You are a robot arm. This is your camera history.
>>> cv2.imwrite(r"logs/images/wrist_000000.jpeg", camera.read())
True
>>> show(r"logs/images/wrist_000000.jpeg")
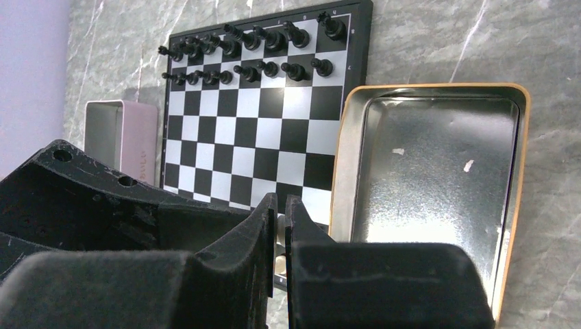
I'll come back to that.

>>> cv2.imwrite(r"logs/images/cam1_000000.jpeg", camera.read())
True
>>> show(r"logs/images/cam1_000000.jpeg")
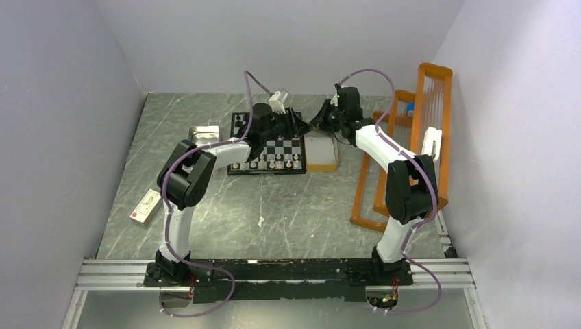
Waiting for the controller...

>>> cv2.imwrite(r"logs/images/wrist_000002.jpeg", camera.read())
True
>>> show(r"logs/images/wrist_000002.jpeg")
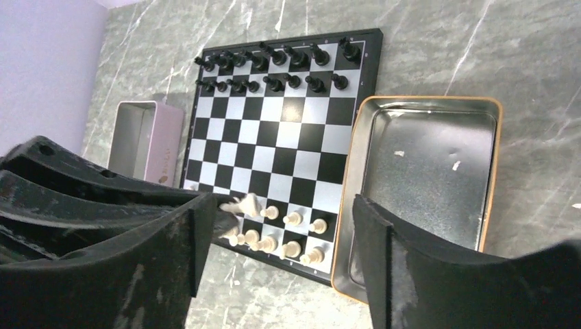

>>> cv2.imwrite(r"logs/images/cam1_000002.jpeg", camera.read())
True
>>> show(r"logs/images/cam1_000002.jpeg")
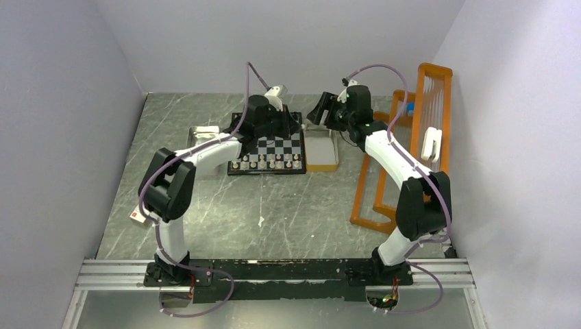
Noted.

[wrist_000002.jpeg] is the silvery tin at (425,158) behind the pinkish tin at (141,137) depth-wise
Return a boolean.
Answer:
False
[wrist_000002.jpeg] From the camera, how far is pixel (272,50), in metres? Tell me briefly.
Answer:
Looks like 0.361 m.
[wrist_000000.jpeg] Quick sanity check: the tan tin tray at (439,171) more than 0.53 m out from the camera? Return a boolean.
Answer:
False
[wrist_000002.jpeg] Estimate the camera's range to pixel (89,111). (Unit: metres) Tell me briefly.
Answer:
Looks like 0.671 m.
